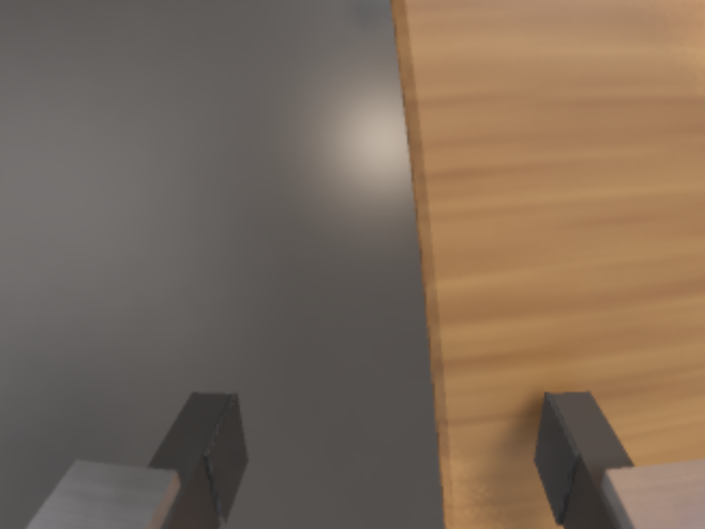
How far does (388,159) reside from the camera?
1017 mm

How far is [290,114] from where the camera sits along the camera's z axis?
1.001 metres

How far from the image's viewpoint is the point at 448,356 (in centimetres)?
10.4

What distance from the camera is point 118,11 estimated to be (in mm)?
947

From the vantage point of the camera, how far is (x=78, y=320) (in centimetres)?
118.0

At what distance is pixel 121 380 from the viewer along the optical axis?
4.022ft

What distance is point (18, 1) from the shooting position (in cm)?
94.2

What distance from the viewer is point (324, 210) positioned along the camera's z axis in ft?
3.471
